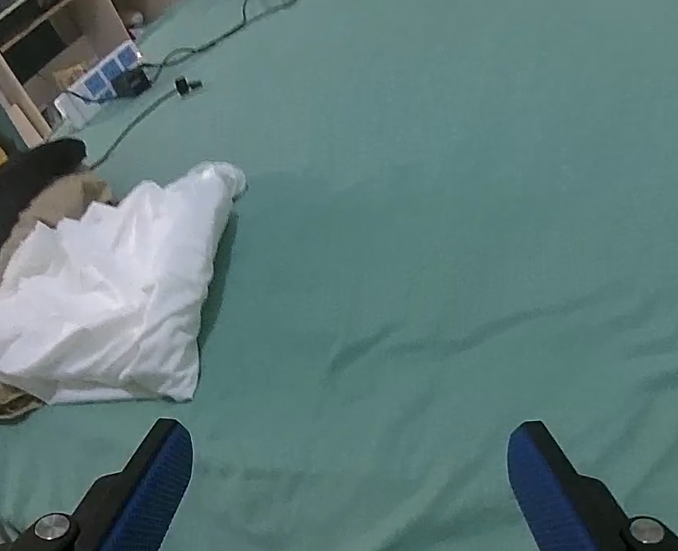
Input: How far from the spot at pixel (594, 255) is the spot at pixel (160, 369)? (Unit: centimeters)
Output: approx. 32.6 cm
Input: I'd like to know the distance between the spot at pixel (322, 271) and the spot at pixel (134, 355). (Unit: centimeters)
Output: approx. 15.9 cm
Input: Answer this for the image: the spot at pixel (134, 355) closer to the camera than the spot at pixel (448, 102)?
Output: yes
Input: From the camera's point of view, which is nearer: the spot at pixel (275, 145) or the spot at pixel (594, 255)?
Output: the spot at pixel (594, 255)
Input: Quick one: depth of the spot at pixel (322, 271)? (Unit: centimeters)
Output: approx. 39.0 cm
